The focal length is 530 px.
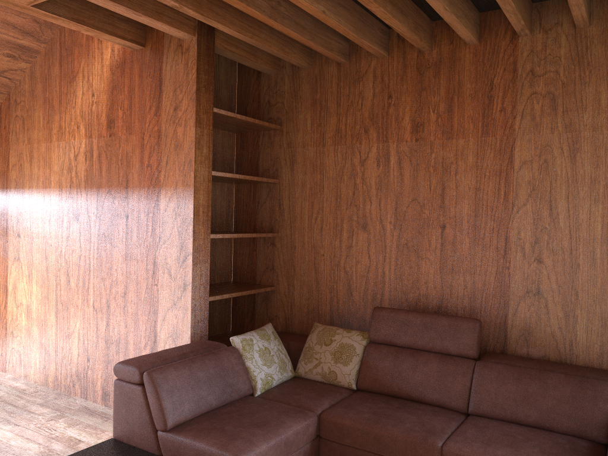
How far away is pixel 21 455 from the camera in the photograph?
274 centimetres

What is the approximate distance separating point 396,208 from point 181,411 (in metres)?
1.71

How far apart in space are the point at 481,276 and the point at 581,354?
0.64 metres

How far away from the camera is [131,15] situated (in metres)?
2.72

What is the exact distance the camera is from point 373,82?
3.34 meters

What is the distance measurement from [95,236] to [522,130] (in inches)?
107

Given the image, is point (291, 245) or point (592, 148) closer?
point (592, 148)

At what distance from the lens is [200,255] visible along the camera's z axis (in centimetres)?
309

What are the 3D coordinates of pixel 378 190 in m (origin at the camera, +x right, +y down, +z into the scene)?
(0.42, -0.25, 3.33)

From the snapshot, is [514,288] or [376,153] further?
[376,153]

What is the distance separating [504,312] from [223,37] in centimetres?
231

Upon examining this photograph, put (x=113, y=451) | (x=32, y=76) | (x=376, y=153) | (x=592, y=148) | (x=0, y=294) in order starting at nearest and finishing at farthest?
(x=113, y=451)
(x=592, y=148)
(x=376, y=153)
(x=32, y=76)
(x=0, y=294)

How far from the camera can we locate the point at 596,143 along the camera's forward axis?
8.81ft

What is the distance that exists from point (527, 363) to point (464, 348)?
12.5 inches

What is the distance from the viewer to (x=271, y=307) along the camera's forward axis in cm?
378

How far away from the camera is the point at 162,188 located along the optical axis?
10.4ft

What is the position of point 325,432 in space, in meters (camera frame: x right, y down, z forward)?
(0.06, 1.00, 2.62)

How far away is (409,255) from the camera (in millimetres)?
3219

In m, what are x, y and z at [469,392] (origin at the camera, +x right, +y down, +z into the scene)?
(0.80, 0.82, 2.69)

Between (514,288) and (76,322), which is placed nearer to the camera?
(514,288)

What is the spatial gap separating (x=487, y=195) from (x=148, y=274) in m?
2.06

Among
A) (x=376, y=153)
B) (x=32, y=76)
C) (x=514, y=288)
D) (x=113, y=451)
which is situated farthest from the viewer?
(x=32, y=76)

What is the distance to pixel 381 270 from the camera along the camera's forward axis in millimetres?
3321
